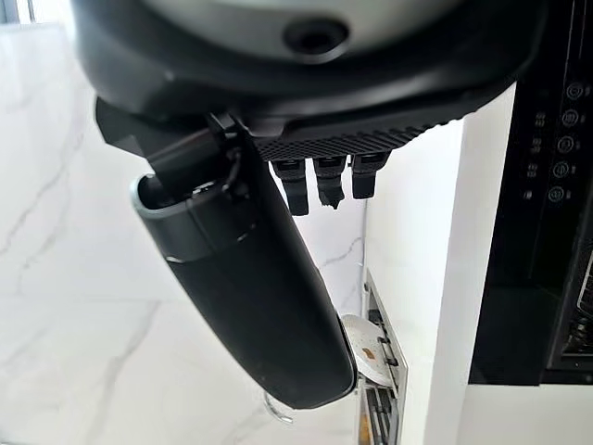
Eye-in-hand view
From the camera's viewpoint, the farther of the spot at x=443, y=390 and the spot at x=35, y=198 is the spot at x=35, y=198.
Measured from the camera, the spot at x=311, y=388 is 8.8 cm away.
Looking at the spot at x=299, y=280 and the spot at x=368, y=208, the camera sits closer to the spot at x=299, y=280.
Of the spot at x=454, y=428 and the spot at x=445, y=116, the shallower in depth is the spot at x=445, y=116.
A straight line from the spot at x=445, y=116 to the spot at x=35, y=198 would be 106.4 cm long.
